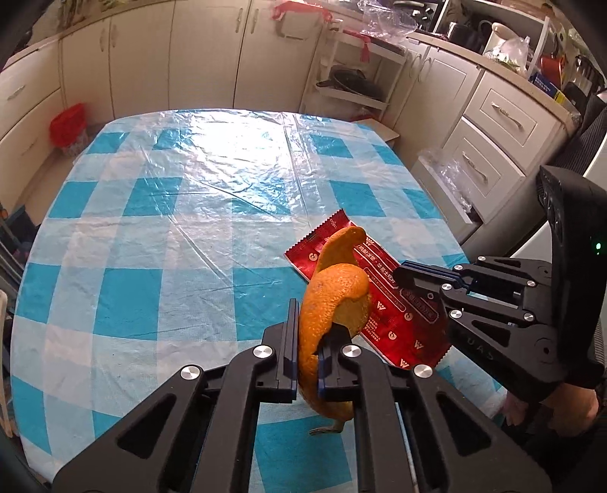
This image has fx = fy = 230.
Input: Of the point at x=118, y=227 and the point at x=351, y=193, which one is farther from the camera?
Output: The point at x=351, y=193.
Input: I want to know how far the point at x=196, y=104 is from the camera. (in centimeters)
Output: Approx. 101.0 centimeters.
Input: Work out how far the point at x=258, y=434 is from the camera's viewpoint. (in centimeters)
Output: Approx. 10.5 centimeters.
